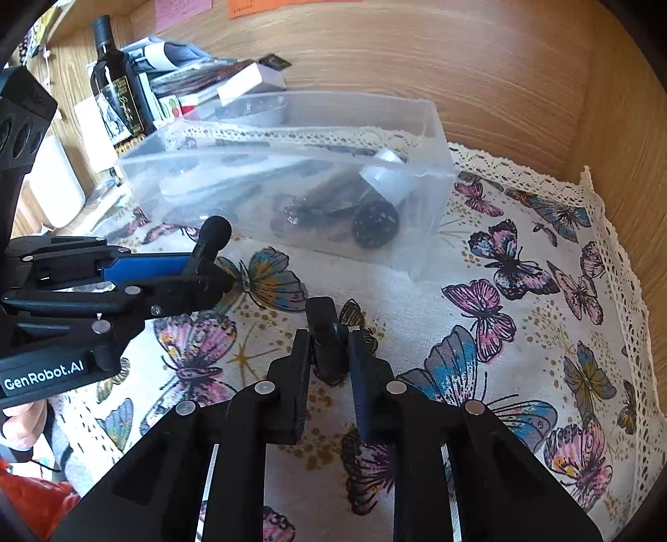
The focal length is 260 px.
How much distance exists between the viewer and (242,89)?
0.259m

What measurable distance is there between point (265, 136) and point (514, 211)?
0.962ft

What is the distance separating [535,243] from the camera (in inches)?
6.46

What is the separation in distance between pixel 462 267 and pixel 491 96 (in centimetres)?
26.4

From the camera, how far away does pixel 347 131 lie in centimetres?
26.2

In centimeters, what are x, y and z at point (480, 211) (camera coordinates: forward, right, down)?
(19.4, 13.5, -5.8)

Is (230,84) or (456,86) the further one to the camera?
(230,84)

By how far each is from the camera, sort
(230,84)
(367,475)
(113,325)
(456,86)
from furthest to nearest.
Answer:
(230,84) → (456,86) → (367,475) → (113,325)

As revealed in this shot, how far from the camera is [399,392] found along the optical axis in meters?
0.074

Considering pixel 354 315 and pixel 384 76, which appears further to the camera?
pixel 384 76

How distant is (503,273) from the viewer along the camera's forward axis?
15.3 cm

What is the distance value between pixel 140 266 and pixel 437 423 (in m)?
0.149

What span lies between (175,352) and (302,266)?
0.095m

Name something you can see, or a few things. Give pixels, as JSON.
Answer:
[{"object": "dark wine bottle", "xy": [115, 89]}]

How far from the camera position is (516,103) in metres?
0.208

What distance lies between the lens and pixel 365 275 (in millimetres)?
157

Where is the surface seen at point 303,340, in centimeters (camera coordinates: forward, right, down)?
(10.7, -1.0, 2.7)

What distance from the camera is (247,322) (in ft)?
0.457
